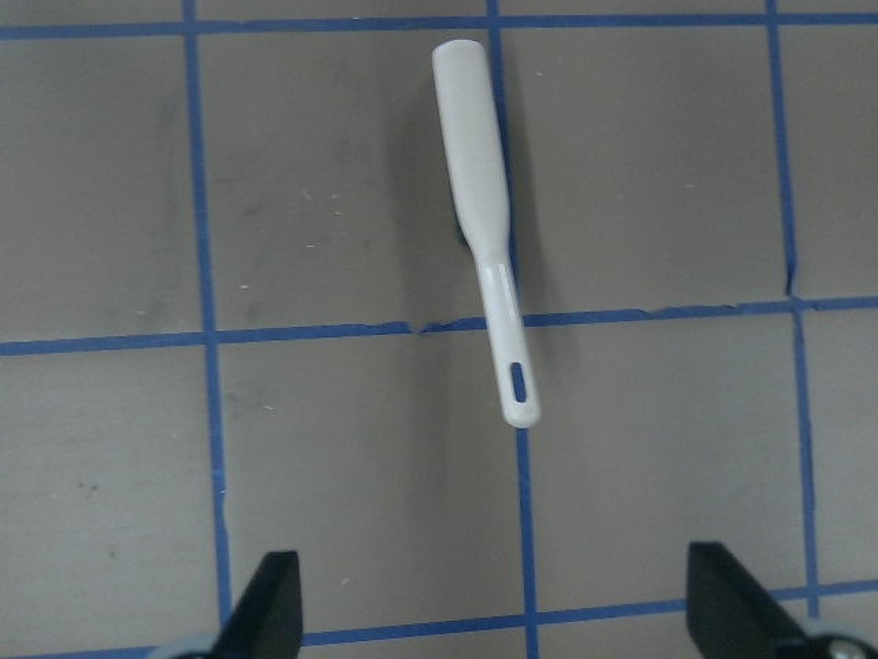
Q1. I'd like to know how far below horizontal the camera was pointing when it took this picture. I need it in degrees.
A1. 85°

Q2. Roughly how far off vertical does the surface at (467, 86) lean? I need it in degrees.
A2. 89°

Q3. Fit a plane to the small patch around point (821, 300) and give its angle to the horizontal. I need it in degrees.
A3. 0°

